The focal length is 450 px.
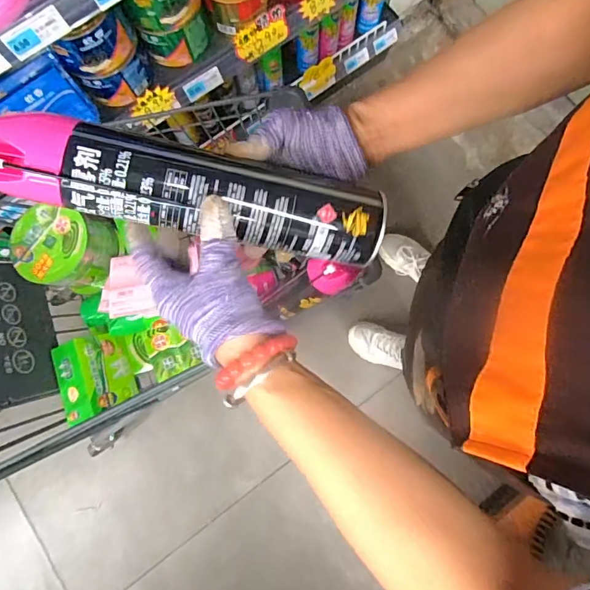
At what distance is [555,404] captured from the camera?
0.203 m

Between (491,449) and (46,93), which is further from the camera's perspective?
(46,93)

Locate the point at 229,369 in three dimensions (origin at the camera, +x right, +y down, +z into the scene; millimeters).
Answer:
(-43, 46, 297)

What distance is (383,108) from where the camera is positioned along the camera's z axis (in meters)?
0.350

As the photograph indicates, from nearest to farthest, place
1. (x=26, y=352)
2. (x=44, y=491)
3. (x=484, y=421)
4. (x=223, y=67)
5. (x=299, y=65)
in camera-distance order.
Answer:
1. (x=484, y=421)
2. (x=26, y=352)
3. (x=223, y=67)
4. (x=299, y=65)
5. (x=44, y=491)

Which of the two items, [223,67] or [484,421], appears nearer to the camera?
[484,421]

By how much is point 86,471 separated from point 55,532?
0.184m

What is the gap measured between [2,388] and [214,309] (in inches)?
21.16

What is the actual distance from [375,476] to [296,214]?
18.4 centimetres

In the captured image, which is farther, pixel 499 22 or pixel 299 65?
pixel 299 65

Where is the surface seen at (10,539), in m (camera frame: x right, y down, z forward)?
(-0.782, 0.659, 1.318)

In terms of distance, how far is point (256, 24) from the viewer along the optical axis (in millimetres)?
824

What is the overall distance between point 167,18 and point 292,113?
1.803ft

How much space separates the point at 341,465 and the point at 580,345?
0.153 metres

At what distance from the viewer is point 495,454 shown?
23.2 cm

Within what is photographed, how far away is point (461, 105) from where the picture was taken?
1.104ft

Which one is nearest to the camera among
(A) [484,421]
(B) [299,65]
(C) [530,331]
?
(C) [530,331]

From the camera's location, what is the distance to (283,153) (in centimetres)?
36.0

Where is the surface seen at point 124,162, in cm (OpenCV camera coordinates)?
(-11.7, -9.2, 29.9)

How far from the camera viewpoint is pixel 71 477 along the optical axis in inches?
49.50

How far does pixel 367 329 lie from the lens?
1240mm

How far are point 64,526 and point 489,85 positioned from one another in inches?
56.32

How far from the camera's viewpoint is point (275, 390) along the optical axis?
0.980ft
